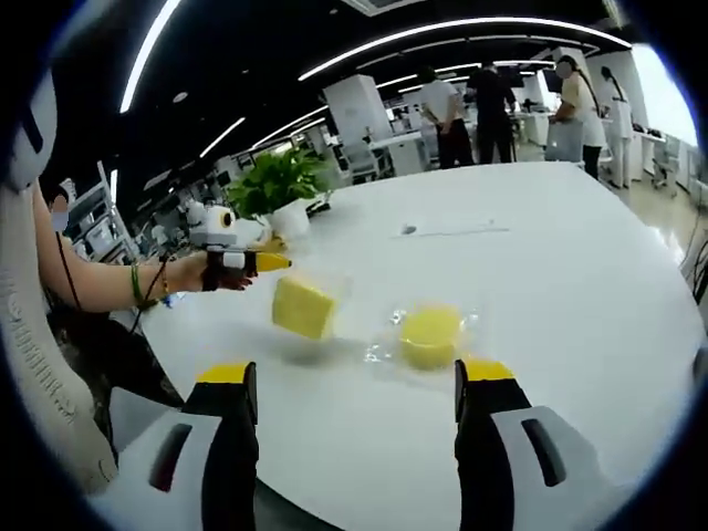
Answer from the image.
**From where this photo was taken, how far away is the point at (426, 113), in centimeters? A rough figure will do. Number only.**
211

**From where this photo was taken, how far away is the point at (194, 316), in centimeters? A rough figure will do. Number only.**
61

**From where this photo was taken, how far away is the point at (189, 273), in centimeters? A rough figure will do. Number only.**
31

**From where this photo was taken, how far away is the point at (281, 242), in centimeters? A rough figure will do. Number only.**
77

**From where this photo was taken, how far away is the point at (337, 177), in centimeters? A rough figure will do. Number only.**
485

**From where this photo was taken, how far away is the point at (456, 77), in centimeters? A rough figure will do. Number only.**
417

